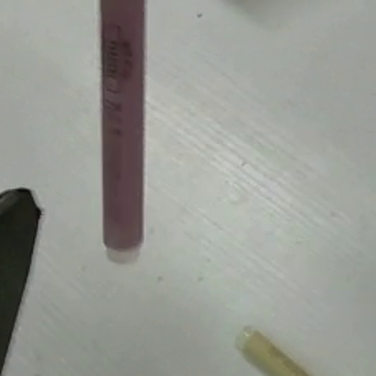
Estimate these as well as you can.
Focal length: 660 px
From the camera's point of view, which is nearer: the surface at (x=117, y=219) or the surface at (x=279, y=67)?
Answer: surface at (x=117, y=219)
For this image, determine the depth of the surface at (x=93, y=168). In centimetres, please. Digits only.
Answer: 35.7
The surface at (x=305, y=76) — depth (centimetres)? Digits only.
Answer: 36.5
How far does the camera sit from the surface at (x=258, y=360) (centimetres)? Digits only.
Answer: 31.3
